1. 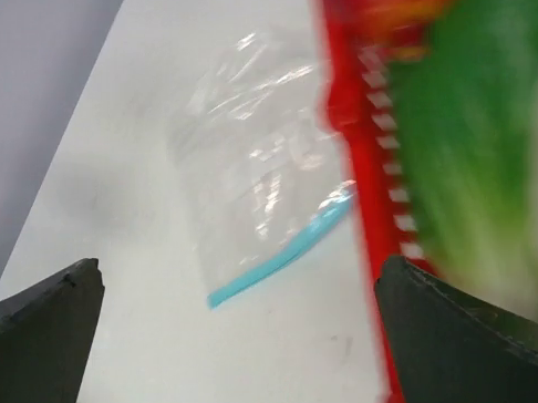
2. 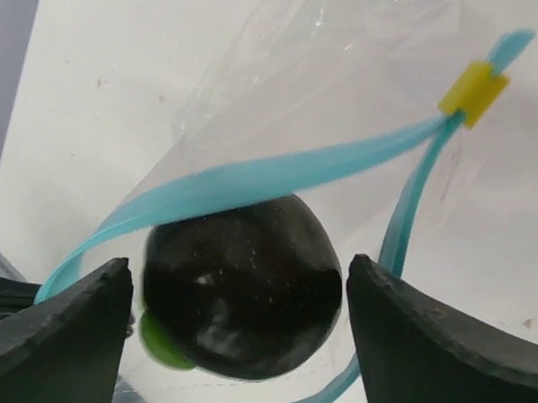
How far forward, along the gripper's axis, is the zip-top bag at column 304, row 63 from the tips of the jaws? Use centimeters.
22.8 cm ahead.
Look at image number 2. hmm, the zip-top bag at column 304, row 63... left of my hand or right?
Right, I think.
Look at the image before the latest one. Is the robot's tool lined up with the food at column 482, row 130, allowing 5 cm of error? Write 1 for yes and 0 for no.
0
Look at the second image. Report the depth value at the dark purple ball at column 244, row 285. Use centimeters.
The depth is 13.4 cm.
